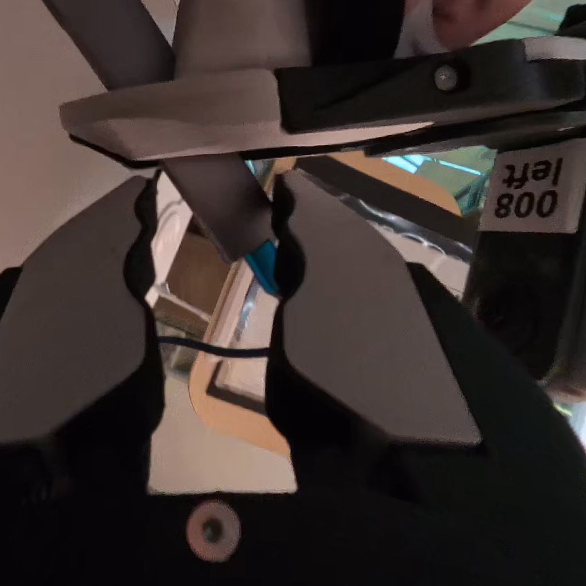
**Question:** Is it the spot at pixel (382, 316) or the spot at pixel (50, 206) that's farther from the camera?
**Answer:** That would be the spot at pixel (50, 206).

**Question:** What distance is the spot at pixel (578, 243) from the camera at, in centimeters?
**Answer:** I'd estimate 14.8 centimeters.

**Question:** Find the real distance, not the image one, between the spot at pixel (578, 243) and the spot at pixel (476, 164). Give it in centimeters.
**Answer:** Approximately 524.6 centimeters.

**Question:** What's the depth to the spot at pixel (368, 119), in centimeters?
**Answer:** 10.0 centimeters from the camera.

**Question:** Is the spot at pixel (279, 372) set back farther from the camera than the spot at pixel (476, 164)?
**Answer:** nope

